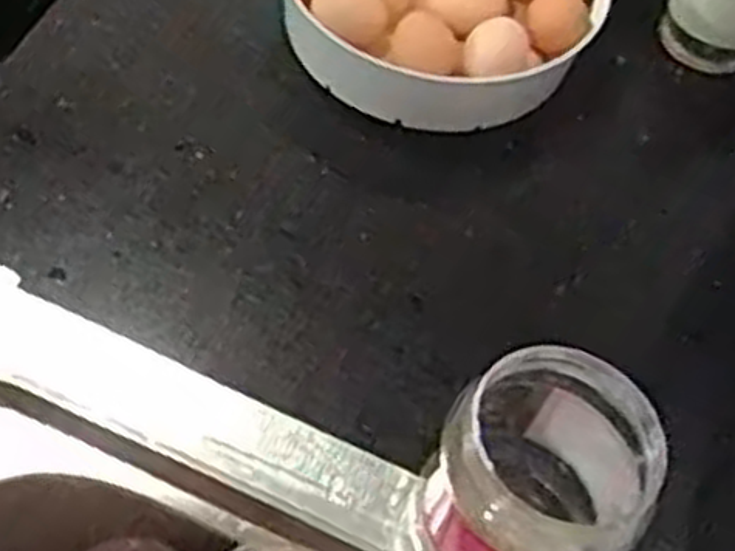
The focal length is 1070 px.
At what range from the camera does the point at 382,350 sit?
63.1 centimetres

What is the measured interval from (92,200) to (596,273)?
37.2 cm

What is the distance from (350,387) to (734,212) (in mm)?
323

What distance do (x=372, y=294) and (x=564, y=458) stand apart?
0.487 ft

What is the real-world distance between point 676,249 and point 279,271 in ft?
0.986

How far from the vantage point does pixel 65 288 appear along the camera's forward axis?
0.626 m

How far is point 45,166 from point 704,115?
1.528 ft

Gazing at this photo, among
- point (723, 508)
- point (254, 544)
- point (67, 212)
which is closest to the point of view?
point (254, 544)

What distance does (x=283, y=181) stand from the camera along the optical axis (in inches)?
27.84

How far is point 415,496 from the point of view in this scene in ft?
1.924

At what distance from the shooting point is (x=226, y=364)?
2.024ft

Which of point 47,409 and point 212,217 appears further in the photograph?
point 212,217

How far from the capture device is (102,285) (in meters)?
0.631

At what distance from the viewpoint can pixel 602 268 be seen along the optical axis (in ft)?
2.644

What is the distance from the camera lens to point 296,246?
26.46 inches

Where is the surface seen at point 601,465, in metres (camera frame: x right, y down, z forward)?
(0.116, 0.094, 0.571)

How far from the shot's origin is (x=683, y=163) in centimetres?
80.0

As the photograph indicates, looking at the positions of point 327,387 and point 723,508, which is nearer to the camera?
point 327,387

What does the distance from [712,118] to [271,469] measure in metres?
0.417

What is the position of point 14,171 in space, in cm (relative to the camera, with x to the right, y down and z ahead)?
(-22.7, -6.6, 66.5)

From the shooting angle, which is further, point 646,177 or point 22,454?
point 646,177

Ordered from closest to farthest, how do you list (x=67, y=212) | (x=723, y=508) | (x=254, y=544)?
(x=254, y=544)
(x=67, y=212)
(x=723, y=508)

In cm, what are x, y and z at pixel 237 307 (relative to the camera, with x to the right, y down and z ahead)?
(-7.8, 1.9, 64.0)
